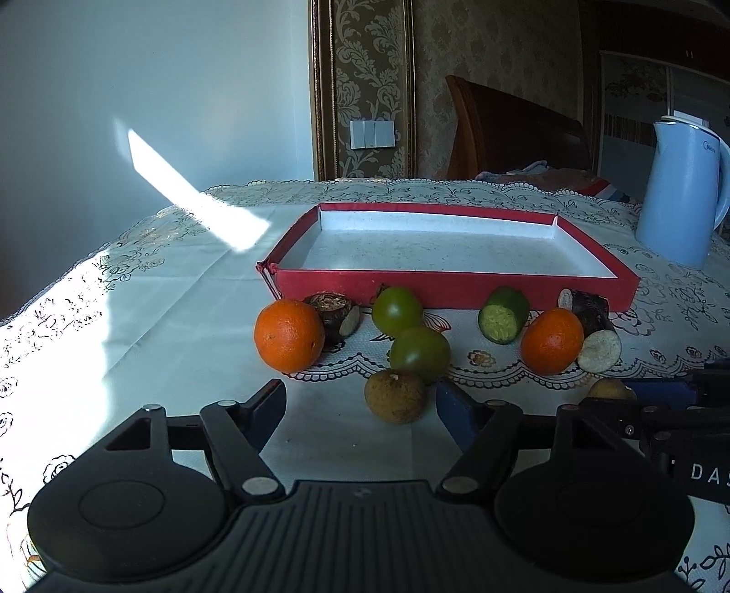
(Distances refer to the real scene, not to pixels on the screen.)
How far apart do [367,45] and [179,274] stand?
93.4cm

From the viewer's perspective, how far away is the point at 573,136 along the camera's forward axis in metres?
1.894

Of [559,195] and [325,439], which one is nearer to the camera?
[325,439]

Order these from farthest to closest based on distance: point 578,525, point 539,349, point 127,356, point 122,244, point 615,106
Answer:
point 615,106
point 122,244
point 127,356
point 539,349
point 578,525

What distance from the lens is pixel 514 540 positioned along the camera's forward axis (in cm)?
4.2

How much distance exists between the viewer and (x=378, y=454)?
0.484 ft

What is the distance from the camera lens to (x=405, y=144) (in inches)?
42.09

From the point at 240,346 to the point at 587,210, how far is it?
27.13 inches

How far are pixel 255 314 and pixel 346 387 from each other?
0.346ft

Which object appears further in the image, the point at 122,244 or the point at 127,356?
the point at 122,244

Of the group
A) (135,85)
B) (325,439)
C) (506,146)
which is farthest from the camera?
(506,146)

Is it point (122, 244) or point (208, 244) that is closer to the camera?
point (208, 244)

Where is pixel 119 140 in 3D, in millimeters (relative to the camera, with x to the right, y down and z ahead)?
(-597, -404, 616)

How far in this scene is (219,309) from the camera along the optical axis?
0.849 ft

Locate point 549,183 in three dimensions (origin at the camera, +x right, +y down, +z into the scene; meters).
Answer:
(0.820, -0.525, 1.259)

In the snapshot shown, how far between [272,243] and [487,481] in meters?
0.367

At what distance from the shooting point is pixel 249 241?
393mm

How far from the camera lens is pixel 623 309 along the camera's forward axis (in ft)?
0.795

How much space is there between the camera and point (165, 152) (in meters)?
0.708

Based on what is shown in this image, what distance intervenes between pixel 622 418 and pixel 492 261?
234mm

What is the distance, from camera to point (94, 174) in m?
0.609

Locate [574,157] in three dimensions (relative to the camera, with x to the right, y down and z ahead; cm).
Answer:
(151.1, -103.6, 190.4)

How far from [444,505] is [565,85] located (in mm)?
2788
